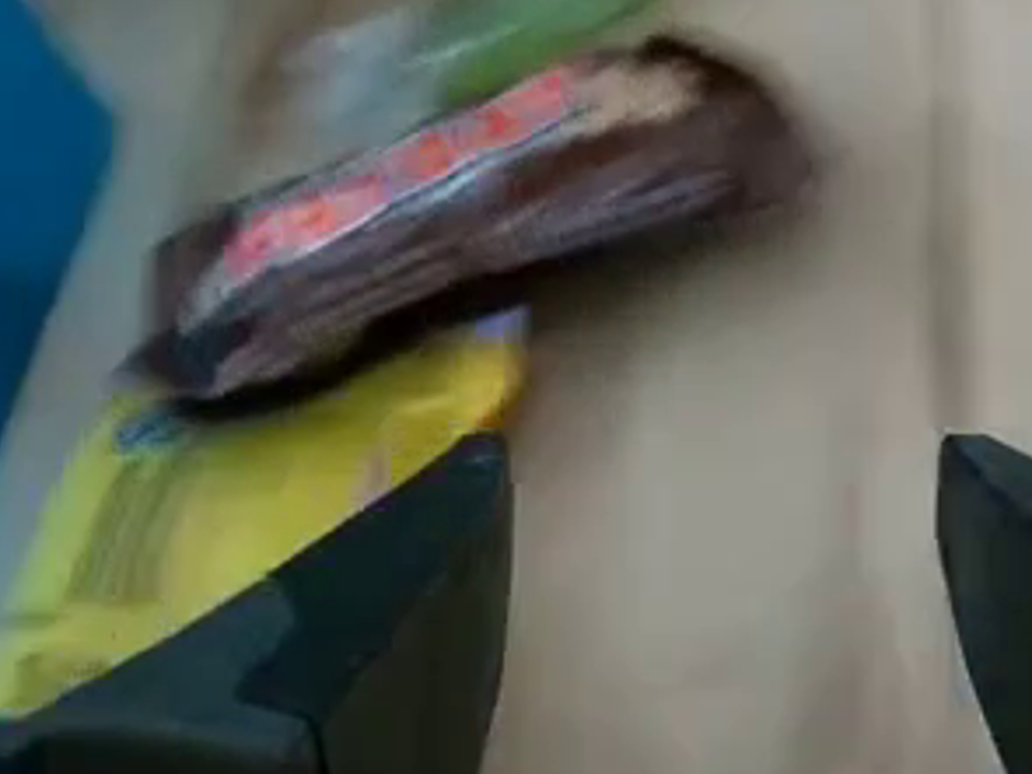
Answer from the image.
- With the photo rotated by two full turns, is the yellow packet seen at (190, 502) to the right or left of the dark brown-red candy bar seen at (634, 148)?
- left
- If someone pokes the left side of the yellow packet seen at (190, 502) from the camera's perspective, does it slide farther or closer with respect to the dark brown-red candy bar seen at (634, 148)?
- closer
- If the image is revealed gradually from the bottom up, which of the dark brown-red candy bar seen at (634, 148) or the yellow packet seen at (190, 502) appears last?
- the dark brown-red candy bar
